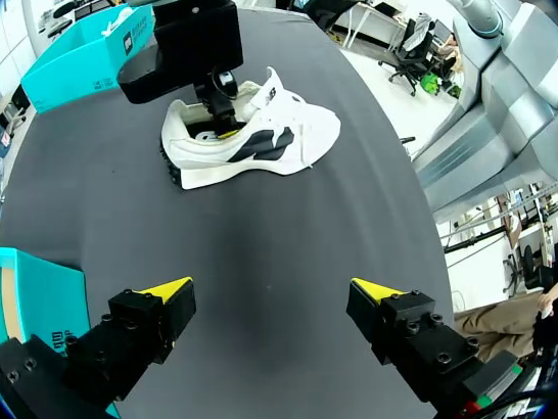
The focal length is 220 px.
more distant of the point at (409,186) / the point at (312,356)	The point at (409,186)
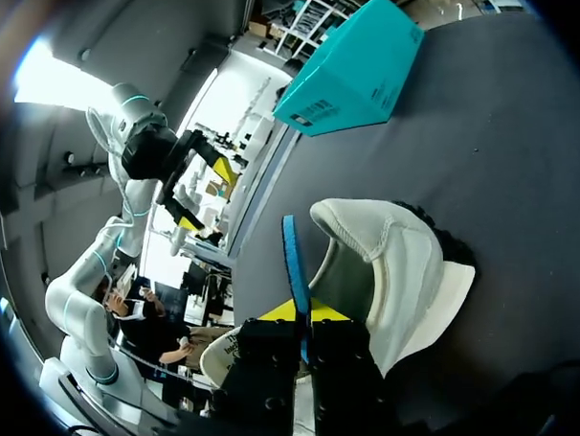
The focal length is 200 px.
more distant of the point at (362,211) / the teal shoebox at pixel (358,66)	The teal shoebox at pixel (358,66)
